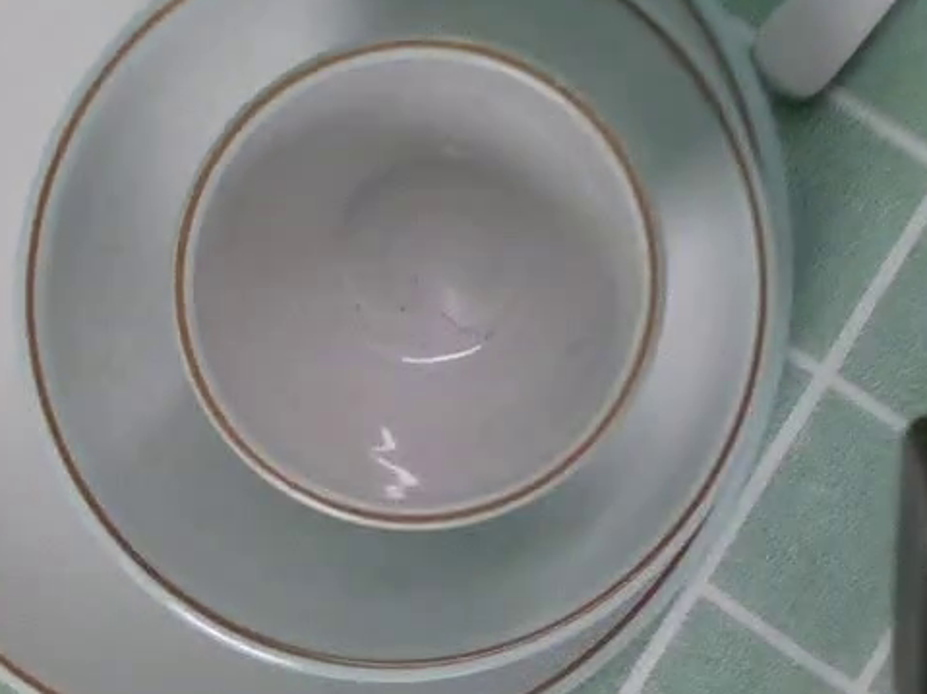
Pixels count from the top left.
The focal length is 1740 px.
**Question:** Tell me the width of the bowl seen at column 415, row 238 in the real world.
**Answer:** 0.090 metres

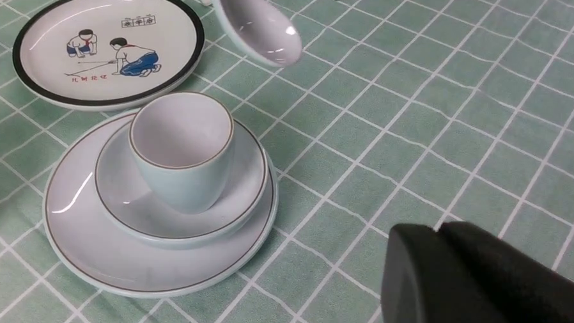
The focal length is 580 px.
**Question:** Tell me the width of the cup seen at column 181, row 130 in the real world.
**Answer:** 0.067 metres

